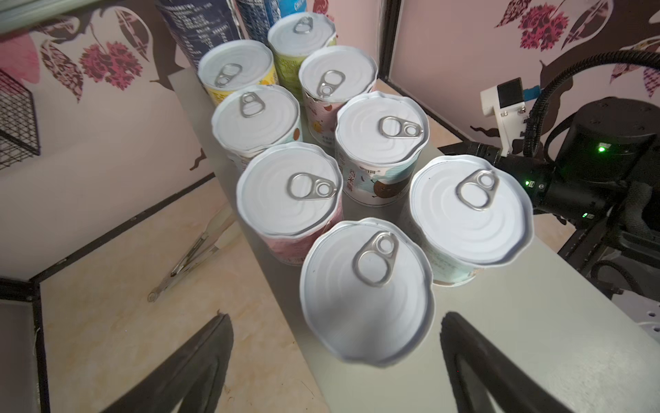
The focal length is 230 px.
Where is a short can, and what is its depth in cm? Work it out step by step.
Pixel: (289, 182)
Edge pixels: (257, 234), (327, 155)
Size in the image = √((327 - 257)² + (234 - 155)²) = 106 px
True size ≈ 7.3 cm
Distance = focal length · true size / size in the image = 230 · 7.3 / 106 = 15.8 cm
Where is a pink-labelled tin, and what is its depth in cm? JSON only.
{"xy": [338, 73], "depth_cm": 21.7}
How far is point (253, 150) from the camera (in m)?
0.178
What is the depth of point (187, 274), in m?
0.542
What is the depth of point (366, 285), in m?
0.129
